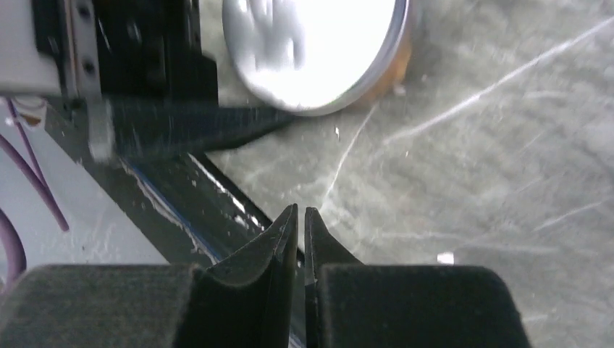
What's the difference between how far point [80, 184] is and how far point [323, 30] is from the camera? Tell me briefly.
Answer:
It's 23.7 cm deeper.
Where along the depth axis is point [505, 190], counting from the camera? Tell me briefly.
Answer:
I'd say 16.9 cm.
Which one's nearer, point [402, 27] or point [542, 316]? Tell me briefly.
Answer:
Point [402, 27] is closest.
